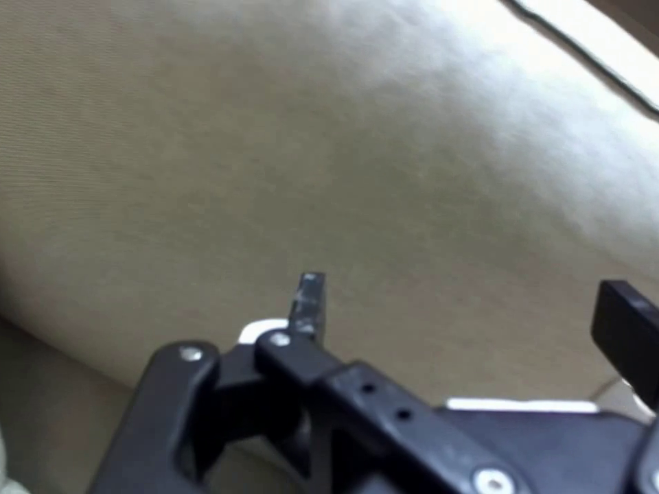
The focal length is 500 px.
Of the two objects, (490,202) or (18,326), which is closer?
(490,202)

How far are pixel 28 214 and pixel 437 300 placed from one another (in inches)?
10.95

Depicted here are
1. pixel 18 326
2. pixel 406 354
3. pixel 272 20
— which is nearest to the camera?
pixel 272 20

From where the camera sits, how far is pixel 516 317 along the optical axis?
1.094 ft

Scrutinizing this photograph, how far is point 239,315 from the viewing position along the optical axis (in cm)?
35.1

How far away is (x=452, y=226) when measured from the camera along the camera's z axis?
0.309 meters

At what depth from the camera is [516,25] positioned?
0.943 ft

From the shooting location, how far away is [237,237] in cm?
32.2

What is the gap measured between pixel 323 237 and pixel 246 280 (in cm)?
6.1

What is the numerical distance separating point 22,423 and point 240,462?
7.43 inches

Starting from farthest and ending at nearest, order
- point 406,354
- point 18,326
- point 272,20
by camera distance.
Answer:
point 18,326 → point 406,354 → point 272,20

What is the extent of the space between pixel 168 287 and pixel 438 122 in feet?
0.684

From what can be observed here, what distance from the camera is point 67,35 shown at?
0.939 ft

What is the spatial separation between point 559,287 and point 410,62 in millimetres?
174

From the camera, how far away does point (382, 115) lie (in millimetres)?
289

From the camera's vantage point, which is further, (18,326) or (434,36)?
(18,326)

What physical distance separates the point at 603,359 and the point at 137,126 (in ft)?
1.142

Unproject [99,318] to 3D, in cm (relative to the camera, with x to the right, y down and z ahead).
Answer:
(-17.0, 5.3, 38.3)

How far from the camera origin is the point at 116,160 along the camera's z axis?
31.4 centimetres

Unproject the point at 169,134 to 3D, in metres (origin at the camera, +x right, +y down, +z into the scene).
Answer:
(-0.094, -0.066, 0.301)

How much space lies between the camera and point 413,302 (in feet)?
1.077

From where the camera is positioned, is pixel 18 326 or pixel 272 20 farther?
pixel 18 326

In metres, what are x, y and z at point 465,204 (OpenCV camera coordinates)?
(0.083, -0.026, 0.304)
